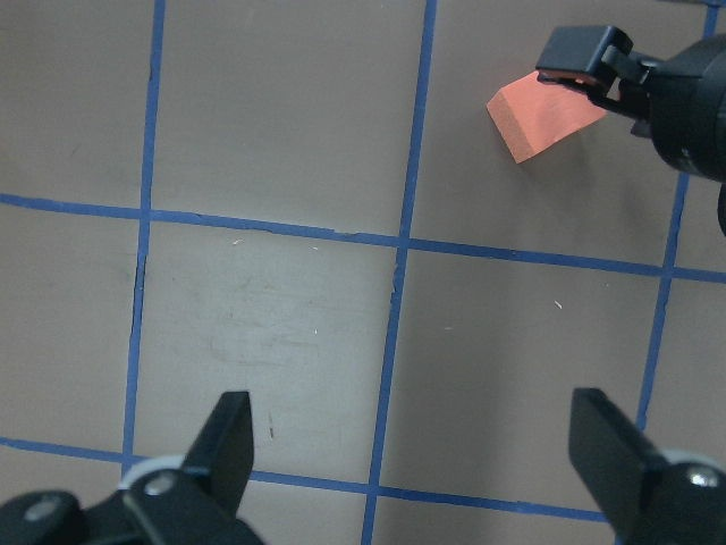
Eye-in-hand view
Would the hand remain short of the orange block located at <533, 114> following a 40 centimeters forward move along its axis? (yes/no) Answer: No.
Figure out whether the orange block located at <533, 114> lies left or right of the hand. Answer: That's right.
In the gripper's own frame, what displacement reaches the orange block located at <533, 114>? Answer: Move 10.8 centimeters to the right, 10.5 centimeters up and 28.5 centimeters forward.
